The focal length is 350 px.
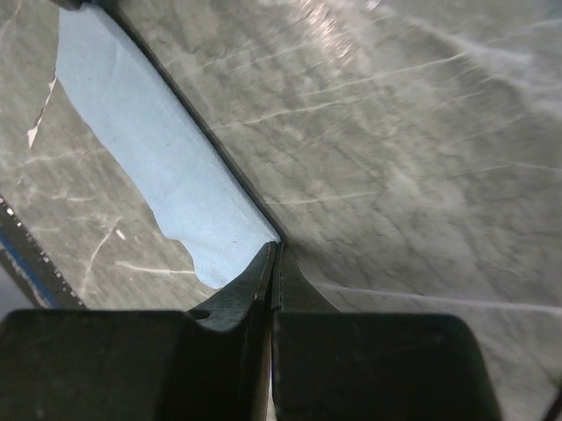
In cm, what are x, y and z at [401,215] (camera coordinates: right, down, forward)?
(3.9, 0.2, 11.7)

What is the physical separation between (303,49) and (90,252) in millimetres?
225

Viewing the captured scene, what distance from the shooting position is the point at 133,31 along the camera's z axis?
14.1cm

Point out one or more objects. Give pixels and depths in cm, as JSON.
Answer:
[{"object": "cloth", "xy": [150, 149], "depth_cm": 16.5}]

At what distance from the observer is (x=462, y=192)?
0.104 m

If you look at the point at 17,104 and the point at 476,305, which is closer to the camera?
the point at 476,305

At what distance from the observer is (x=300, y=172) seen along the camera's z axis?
130 mm

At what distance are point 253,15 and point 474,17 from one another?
0.066 metres

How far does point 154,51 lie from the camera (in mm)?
140

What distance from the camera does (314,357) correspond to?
0.031 meters

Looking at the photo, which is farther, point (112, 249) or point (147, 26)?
point (112, 249)

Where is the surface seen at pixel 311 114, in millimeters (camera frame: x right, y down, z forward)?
(8, -32, 118)

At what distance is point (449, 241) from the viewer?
0.370ft

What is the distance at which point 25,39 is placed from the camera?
0.180 meters

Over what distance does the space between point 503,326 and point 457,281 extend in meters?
0.022

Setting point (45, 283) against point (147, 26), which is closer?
point (147, 26)

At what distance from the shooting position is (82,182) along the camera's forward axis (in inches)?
8.49

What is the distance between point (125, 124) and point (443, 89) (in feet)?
0.466
